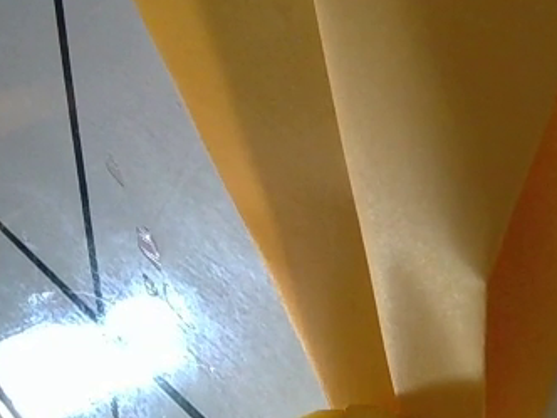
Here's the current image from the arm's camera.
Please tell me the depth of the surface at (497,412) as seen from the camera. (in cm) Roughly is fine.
Close to 8 cm.
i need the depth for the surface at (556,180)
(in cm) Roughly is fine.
That's 6 cm.
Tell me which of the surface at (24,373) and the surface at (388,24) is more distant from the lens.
The surface at (24,373), it's more distant.
